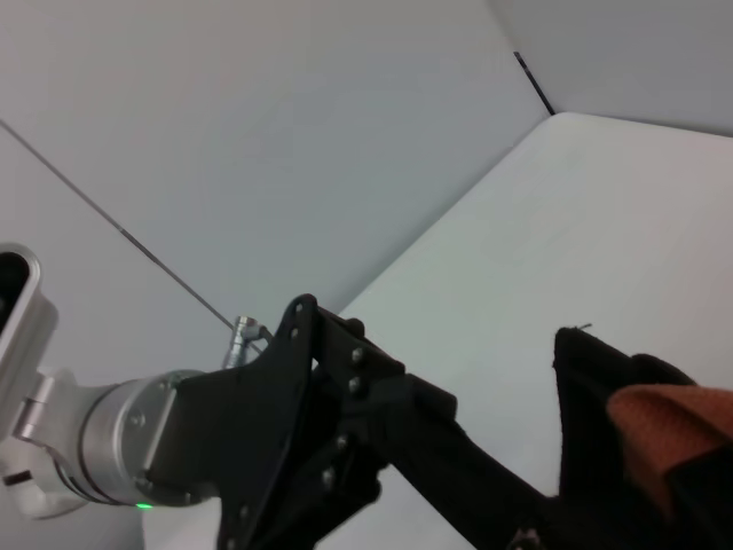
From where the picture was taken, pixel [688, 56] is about 54cm away.
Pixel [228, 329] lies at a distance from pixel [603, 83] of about 44cm.
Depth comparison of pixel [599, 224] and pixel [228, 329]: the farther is pixel [228, 329].
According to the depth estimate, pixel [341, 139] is 69cm from the camera.
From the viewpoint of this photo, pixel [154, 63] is 59cm away.
